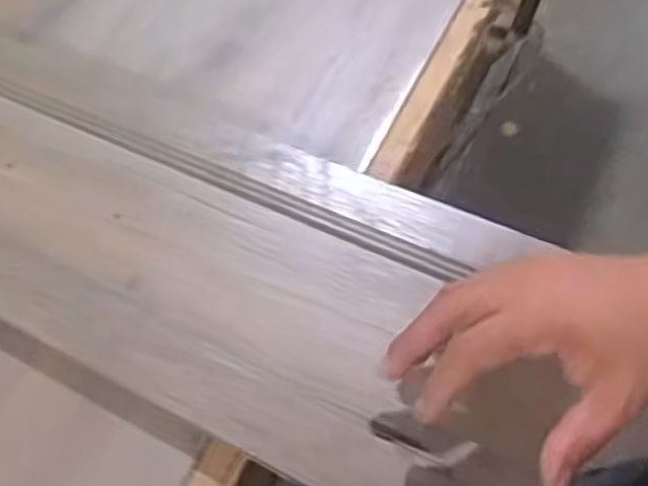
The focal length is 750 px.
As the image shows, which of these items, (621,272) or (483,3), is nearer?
(621,272)

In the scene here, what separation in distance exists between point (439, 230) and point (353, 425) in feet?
0.442

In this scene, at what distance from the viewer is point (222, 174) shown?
1.683 ft

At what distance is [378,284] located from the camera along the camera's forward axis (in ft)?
1.594

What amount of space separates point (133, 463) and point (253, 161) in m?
0.208

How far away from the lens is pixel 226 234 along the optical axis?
49.8cm

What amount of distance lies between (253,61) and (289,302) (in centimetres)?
20.6

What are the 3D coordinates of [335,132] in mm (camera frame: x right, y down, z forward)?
(7, -82, 549)

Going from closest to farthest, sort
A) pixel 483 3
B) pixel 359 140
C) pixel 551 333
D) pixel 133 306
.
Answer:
pixel 551 333, pixel 133 306, pixel 359 140, pixel 483 3

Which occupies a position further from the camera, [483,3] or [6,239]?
[483,3]

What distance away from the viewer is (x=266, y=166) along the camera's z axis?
0.513m

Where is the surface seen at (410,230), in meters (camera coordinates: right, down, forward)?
(0.053, -0.010, 0.496)

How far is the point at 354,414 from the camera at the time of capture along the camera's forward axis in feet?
1.463

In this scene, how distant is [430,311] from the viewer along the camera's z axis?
41.8cm

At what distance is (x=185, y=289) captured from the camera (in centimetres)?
47.9

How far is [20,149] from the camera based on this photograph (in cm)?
52.2

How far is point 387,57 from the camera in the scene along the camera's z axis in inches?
23.14

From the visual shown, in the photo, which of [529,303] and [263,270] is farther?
[263,270]

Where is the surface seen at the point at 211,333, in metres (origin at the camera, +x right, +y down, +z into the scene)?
(-0.071, 0.055, 0.464)

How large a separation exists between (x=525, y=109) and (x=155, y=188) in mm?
1197

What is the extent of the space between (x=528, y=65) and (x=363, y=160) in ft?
4.034

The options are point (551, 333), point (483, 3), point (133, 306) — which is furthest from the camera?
point (483, 3)

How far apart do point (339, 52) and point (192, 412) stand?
302 mm
